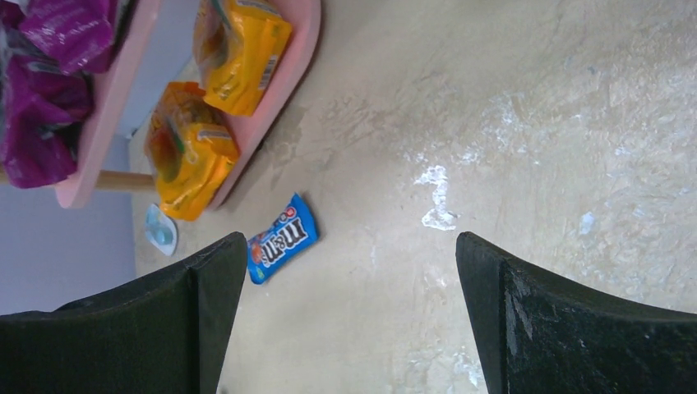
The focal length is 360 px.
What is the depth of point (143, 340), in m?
0.076
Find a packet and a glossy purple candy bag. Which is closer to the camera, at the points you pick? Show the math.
Packet: pixel (288, 237), depth ≈ 42.3 cm
Glossy purple candy bag: pixel (68, 26), depth ≈ 29.5 cm
Depths: 29.5 < 42.3
Answer: glossy purple candy bag
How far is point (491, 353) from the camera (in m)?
0.113
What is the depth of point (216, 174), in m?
0.461
